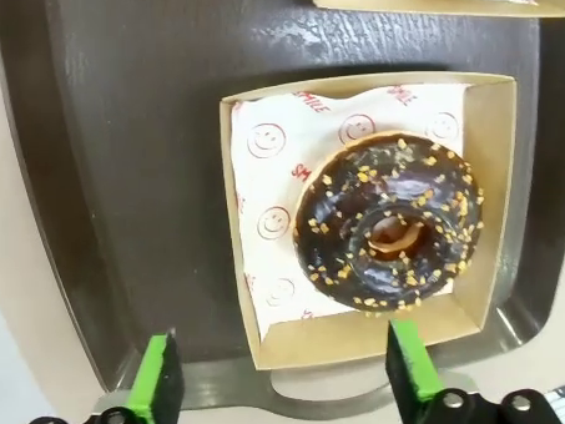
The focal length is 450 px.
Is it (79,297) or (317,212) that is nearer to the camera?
(317,212)

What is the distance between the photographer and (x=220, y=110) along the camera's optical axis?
0.210m

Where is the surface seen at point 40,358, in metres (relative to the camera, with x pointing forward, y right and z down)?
(0.265, -0.163, 0.100)

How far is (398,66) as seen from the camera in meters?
0.208

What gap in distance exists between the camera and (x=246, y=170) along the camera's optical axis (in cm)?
21.1

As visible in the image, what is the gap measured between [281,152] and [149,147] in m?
0.065

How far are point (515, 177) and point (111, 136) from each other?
22.3cm

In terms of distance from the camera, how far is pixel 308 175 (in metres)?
0.216

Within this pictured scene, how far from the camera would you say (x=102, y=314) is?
24.1cm

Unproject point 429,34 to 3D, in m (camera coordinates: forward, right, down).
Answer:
(0.202, 0.072, -0.087)

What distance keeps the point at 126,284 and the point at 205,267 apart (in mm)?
47

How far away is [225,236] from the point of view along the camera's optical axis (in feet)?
0.778

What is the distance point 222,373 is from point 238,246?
10.0 centimetres

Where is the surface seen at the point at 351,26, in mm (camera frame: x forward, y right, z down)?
(198, 32, -86)

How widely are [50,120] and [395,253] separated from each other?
0.585 ft

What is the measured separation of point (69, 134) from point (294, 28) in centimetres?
12.1

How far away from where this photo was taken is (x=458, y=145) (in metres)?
0.223

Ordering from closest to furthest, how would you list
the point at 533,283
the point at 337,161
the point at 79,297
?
the point at 337,161 < the point at 79,297 < the point at 533,283

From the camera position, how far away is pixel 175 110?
0.207 m

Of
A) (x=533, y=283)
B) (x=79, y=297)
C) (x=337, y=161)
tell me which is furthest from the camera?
(x=533, y=283)

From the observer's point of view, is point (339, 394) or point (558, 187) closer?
point (558, 187)

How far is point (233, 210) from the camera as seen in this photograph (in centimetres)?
21.1

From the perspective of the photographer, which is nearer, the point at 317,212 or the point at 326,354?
the point at 317,212
